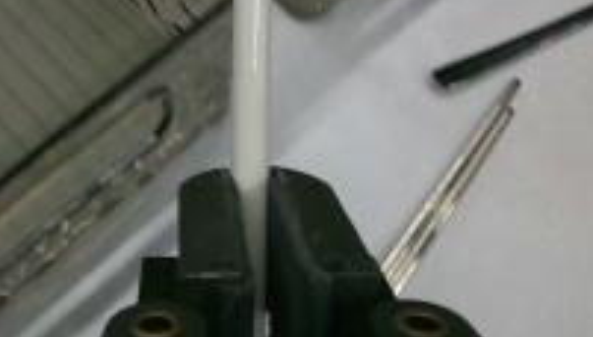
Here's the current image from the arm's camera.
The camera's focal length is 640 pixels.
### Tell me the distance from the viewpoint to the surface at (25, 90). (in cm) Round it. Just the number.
23

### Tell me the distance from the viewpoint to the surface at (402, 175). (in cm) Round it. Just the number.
24

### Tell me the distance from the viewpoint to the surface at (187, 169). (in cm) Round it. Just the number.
23

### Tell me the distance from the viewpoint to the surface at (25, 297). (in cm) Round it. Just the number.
20

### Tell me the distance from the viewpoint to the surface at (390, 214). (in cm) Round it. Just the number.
23

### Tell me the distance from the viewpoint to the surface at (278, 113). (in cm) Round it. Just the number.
24

